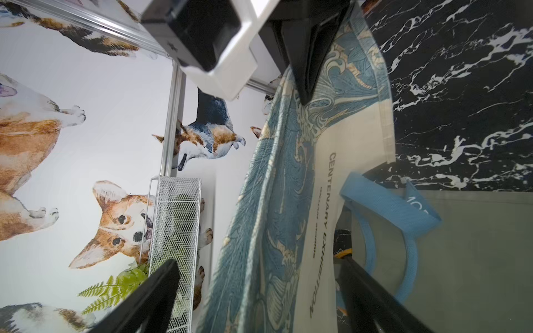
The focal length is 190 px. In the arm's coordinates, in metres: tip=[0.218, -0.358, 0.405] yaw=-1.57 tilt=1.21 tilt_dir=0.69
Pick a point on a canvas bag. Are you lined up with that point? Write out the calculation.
Canvas bag: pixel (324, 139)
Spot straight below the gripper: (474, 244)
Error right in the image ≈ -0.039 m
Error up in the image ≈ 0.110 m
Image right, in the arm's axes = (cos(yaw), sin(yaw)) = (cos(-1.57), sin(-1.57)) = (0.001, -1.000)
Image up, in the arm's axes = (-sin(yaw), cos(yaw)) = (1.000, 0.001)
Move = error right × image right + error up × image up = -0.039 × (0.001, -1.000) + 0.110 × (1.000, 0.001) = (0.110, 0.039) m
Target = tip + move = (0.218, -0.358) + (0.110, 0.039) = (0.328, -0.319) m
Distance to move = √(0.110² + 0.039²) = 0.117 m
Lined up (within 0.02 m)? 0.117 ≥ 0.02, so no
